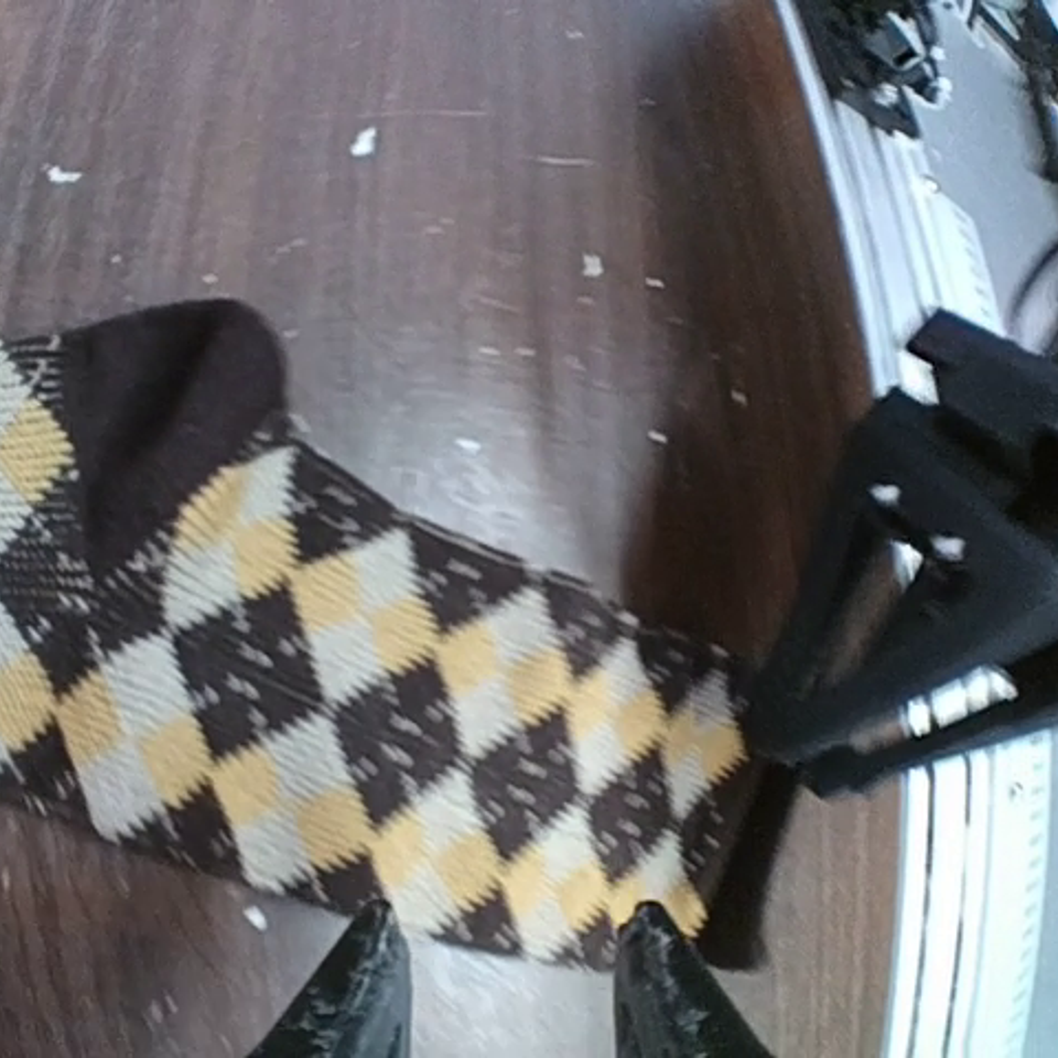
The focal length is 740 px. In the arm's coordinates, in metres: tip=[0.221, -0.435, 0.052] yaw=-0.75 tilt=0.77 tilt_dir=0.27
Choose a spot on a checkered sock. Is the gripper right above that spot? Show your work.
Checkered sock: pixel (87, 596)
Where the gripper would land: (412, 873)
Offset right in the picture: about -0.061 m
Offset up in the picture: about 0.047 m
Picture right, in the arm's axes = (cos(yaw), sin(yaw)) = (cos(-0.75), sin(-0.75)) = (0.732, -0.682)
Picture up, in the arm's axes = (-sin(yaw), cos(yaw)) = (0.682, 0.732)
Move = offset right * picture right + offset up * picture up = -0.061 * (0.732, -0.682) + 0.047 * (0.682, 0.732) = (-0.013, 0.076) m
New position = tip + move = (0.221, -0.435) + (-0.013, 0.076) = (0.208, -0.359) m
Distance to move = sqrt((-0.013)^2 + 0.076^2) = 0.077 m
Lined up (within 0.02 m)? 0.077 >= 0.02, so no
